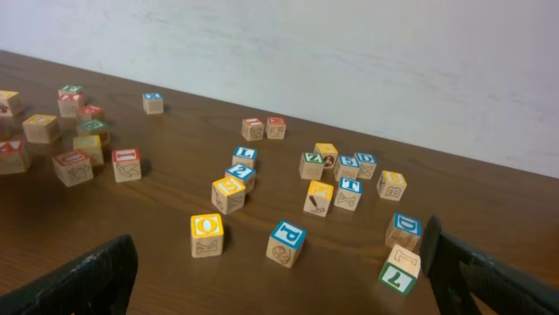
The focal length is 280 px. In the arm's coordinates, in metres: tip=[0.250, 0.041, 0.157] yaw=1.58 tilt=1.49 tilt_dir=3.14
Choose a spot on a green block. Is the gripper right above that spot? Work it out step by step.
Green block: pixel (395, 276)
Where the gripper would land: below the picture
Offset right in the picture ≈ 0.140 m
Offset up in the picture ≈ 0.125 m
Picture right, in the arm's axes = (cos(yaw), sin(yaw)) = (cos(1.58), sin(1.58)) = (-0.009, 1.000)
Picture up, in the arm's axes = (-sin(yaw), cos(yaw)) = (-1.000, -0.009)
Move = offset right · picture right + offset up · picture up = 0.140 · (-0.009, 1.000) + 0.125 · (-1.000, -0.009) = (-0.126, 0.139) m
New position = tip + move = (0.250, 0.041) + (-0.126, 0.139) = (0.124, 0.180) m
Length of the move = √((-0.126)² + 0.139²) = 0.188 m
Lined up (within 0.02 m)? 0.188 ≥ 0.02, so no
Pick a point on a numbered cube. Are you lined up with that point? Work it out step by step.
Numbered cube: pixel (288, 235)
Where the gripper would land: below the picture
Offset right in the picture ≈ 0.028 m
Offset up in the picture ≈ 0.144 m
Picture right, in the arm's axes = (cos(yaw), sin(yaw)) = (cos(1.58), sin(1.58)) = (-0.009, 1.000)
Picture up, in the arm's axes = (-sin(yaw), cos(yaw)) = (-1.000, -0.009)
Move = offset right · picture right + offset up · picture up = 0.028 · (-0.009, 1.000) + 0.144 · (-1.000, -0.009) = (-0.144, 0.027) m
New position = tip + move = (0.250, 0.041) + (-0.144, 0.027) = (0.106, 0.068) m
Length of the move = √((-0.144)² + 0.027²) = 0.147 m
Lined up (within 0.02 m)? 0.147 ≥ 0.02, so no
